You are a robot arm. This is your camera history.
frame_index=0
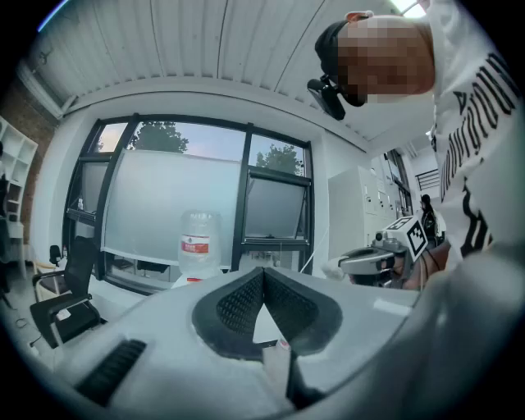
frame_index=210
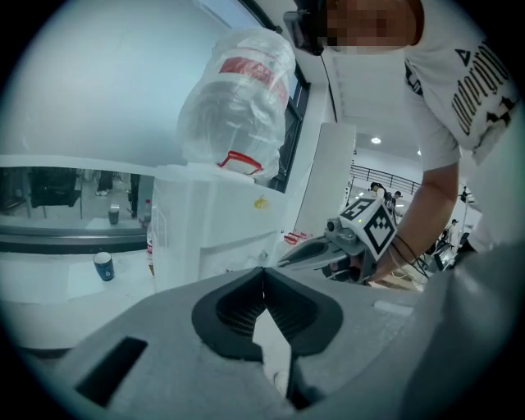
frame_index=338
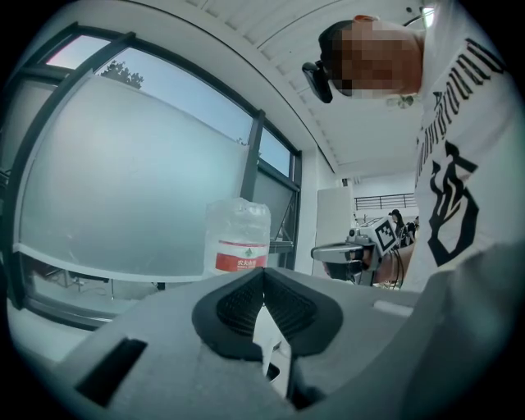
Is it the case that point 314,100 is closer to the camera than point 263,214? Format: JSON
{"result": false}
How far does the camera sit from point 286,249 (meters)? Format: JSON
{"result_m": 1.50}
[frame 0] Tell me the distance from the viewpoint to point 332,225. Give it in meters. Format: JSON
{"result_m": 1.20}
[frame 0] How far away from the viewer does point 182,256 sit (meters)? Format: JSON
{"result_m": 0.66}
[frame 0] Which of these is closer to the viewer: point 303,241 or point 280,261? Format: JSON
{"result": "point 303,241"}
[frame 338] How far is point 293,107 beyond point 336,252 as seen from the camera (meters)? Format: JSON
{"result_m": 1.03}
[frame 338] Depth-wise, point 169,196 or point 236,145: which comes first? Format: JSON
{"result": "point 169,196"}
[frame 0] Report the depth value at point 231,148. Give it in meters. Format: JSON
{"result_m": 1.43}
